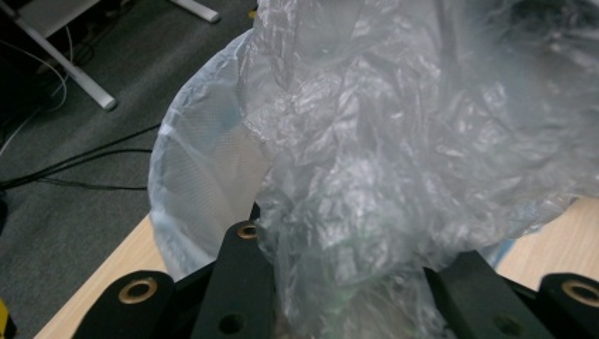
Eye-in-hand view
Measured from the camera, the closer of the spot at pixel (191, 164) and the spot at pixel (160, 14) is the spot at pixel (191, 164).
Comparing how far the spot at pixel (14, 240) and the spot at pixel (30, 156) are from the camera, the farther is the spot at pixel (30, 156).
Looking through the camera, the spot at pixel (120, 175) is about 1.36 m away.
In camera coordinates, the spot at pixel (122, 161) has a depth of 1.39 m.
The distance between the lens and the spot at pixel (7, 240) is 1.30 m.
